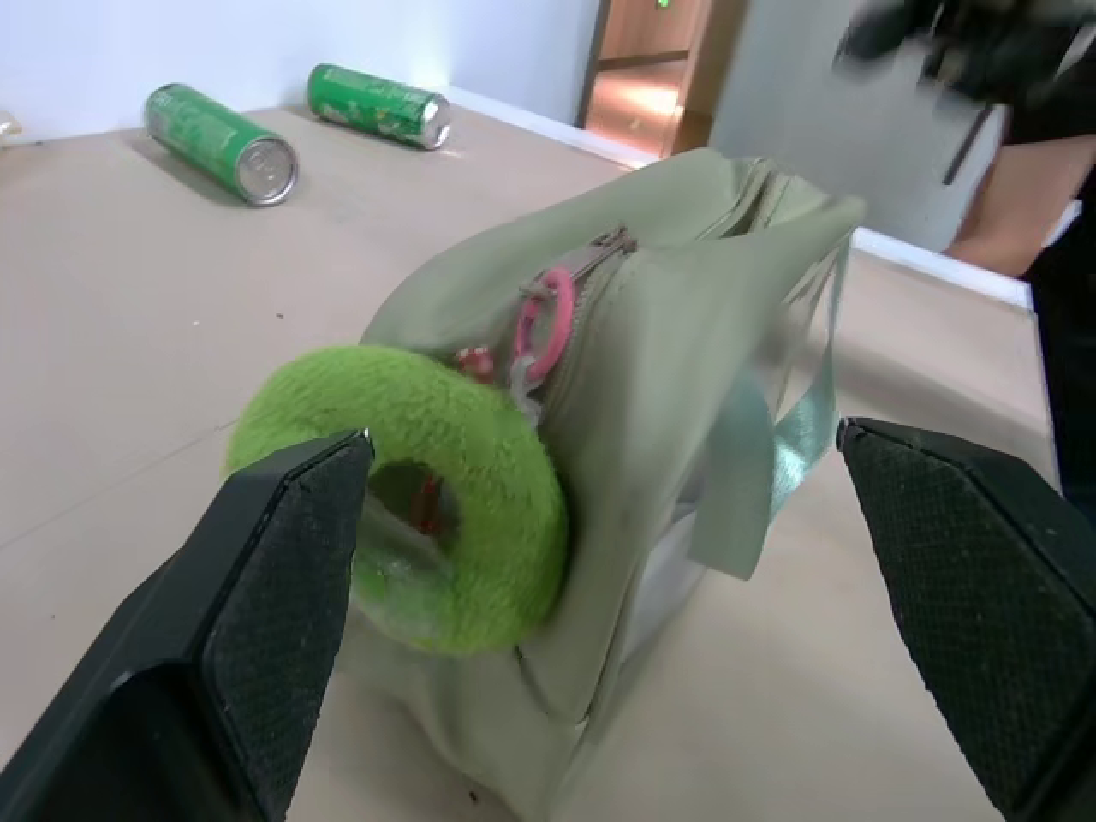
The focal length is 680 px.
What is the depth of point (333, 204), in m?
0.534
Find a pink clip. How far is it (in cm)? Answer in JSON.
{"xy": [557, 281], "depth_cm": 14.4}
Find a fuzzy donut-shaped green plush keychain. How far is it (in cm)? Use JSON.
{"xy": [463, 591], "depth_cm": 12.4}
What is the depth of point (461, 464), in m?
0.122
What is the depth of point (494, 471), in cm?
12.4
